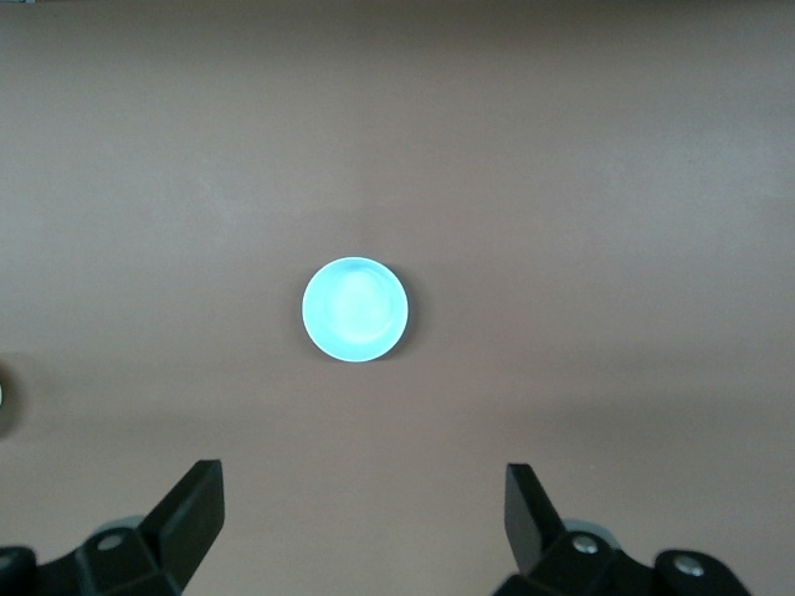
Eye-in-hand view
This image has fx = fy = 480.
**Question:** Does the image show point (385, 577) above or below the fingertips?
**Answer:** below

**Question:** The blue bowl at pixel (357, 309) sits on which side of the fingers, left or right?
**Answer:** left

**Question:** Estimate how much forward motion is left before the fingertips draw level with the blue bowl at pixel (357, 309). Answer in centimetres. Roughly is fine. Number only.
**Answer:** 42

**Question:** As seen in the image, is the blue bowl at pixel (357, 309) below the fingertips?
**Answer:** no

